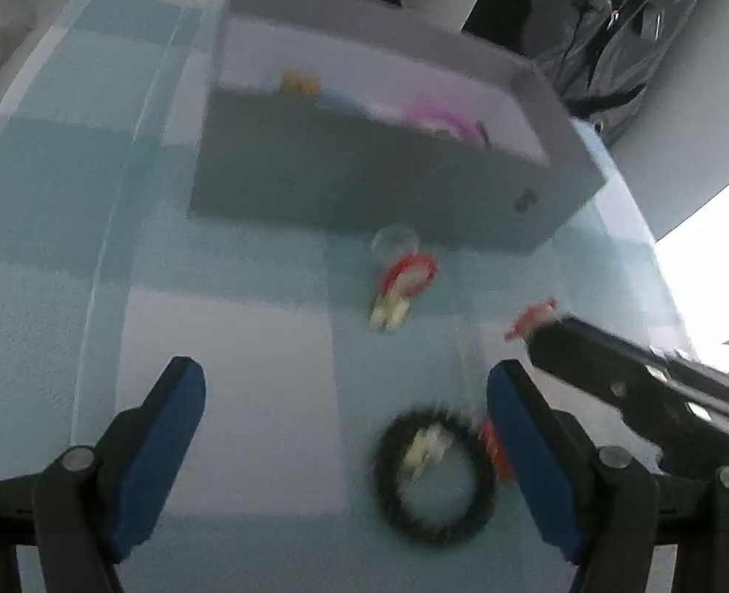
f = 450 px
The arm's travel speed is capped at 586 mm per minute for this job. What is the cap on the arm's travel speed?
The arm's travel speed is capped at 586 mm per minute.
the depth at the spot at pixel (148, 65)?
approx. 18.9 cm
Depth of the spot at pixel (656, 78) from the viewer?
approx. 40.5 cm
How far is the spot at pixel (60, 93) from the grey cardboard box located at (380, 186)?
approx. 15.5 cm
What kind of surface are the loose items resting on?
A pale blue and white checked cloth
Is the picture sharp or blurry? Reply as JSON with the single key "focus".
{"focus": "blurry"}
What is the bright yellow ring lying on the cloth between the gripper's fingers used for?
The ring lying on the cloth there is black or very dark, not bright yellow, and its use isn't clear from the photo.
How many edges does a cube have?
Twelve edges
